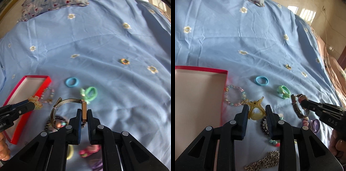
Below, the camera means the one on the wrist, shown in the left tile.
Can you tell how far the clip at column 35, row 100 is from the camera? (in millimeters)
159 millimeters
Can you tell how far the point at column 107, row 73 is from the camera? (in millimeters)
229 millimeters
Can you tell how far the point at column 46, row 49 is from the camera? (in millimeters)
435 millimeters
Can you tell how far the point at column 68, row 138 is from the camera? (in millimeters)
64 millimeters
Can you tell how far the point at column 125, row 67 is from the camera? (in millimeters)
237 millimeters
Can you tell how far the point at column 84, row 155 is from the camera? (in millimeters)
100 millimeters
